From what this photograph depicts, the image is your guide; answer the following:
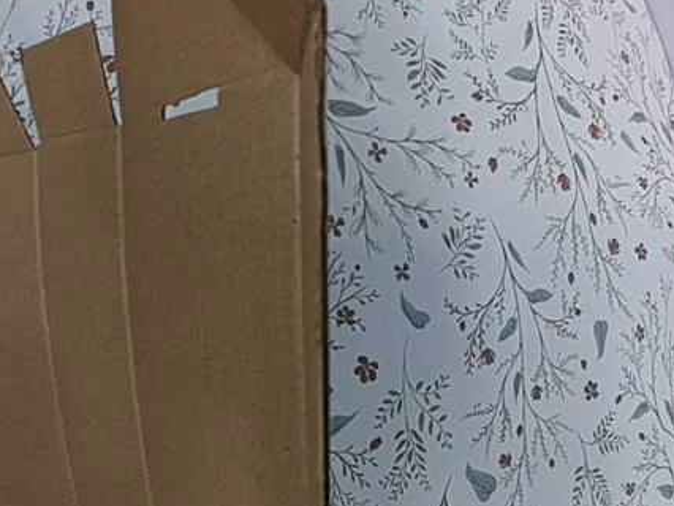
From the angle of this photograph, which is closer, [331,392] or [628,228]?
[331,392]

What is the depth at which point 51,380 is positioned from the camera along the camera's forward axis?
0.665 ft

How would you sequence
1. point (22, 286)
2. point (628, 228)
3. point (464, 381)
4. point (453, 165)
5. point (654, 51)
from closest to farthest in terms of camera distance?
1. point (22, 286)
2. point (464, 381)
3. point (453, 165)
4. point (628, 228)
5. point (654, 51)

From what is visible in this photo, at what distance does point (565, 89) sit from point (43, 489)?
492mm

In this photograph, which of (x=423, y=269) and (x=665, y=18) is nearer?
(x=423, y=269)

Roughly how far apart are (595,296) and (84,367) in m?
0.383

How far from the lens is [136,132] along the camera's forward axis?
6.28 inches

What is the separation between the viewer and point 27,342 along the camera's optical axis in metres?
0.203

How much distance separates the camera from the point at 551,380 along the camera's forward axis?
15.03 inches

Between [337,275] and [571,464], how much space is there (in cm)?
24.2

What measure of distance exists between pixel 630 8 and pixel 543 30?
17.9cm

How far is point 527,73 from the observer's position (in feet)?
1.421

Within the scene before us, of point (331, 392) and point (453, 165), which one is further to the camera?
point (453, 165)

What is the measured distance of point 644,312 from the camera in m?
0.432

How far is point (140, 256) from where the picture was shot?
0.549 ft

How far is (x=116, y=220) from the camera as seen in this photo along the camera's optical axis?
0.575ft

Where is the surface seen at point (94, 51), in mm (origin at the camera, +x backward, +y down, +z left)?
(-166, -71, 83)

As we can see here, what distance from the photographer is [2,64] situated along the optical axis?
289 mm

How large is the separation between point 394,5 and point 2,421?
390 millimetres

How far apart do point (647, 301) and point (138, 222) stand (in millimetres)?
443

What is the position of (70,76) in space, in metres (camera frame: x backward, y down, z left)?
(-0.173, -0.065, 0.096)

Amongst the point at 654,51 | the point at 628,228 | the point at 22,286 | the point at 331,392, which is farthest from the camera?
the point at 654,51

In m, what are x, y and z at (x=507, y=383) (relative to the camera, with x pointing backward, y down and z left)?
(-0.367, 0.092, -0.123)
